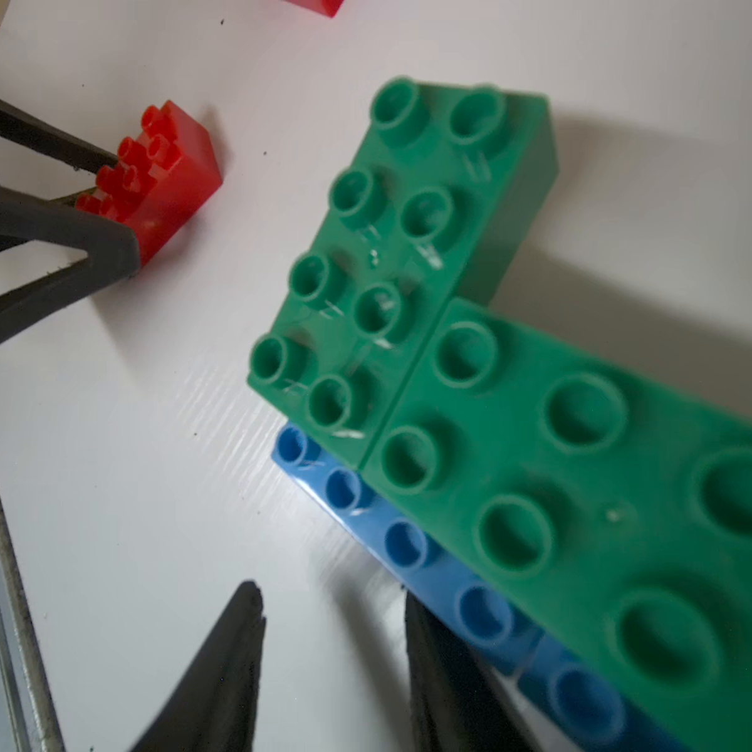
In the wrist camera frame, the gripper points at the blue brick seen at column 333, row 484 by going up.
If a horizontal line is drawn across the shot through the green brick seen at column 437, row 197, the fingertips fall below it.
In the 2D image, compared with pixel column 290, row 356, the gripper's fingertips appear lower.
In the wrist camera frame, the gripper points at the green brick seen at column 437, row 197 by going up.
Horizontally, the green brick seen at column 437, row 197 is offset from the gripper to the right.
